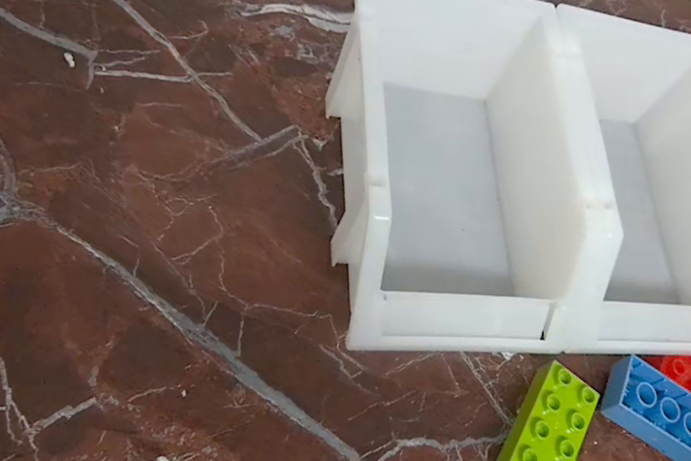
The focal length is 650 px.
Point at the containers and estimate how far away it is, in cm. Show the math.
Position in the image: (574, 139)
Edges: (624, 351), (630, 21)
Size in the image = sqrt((630 - 624)^2 + (351 - 21)^2) = 330 px
Actual size: about 18.5 cm
Distance = focal length * actual size / size in the image = 650 * 18.5 / 330 = 36.4 cm
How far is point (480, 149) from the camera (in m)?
0.42
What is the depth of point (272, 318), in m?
0.33
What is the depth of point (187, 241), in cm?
33.3
